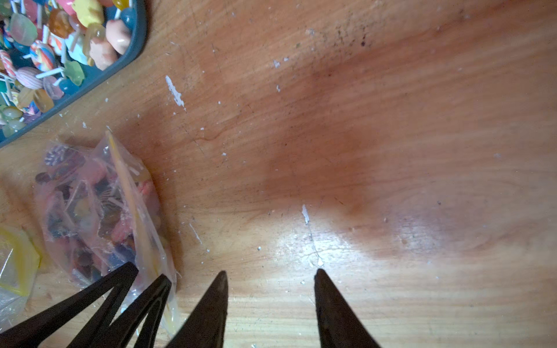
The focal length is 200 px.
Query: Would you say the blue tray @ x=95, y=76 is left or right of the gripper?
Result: Left.
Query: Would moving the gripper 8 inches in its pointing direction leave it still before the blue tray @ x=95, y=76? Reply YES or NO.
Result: NO.
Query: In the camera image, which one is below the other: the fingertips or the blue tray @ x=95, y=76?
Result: The fingertips.
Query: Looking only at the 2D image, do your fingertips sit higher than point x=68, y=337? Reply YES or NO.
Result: YES.
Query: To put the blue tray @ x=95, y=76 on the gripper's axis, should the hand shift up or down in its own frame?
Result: Up.
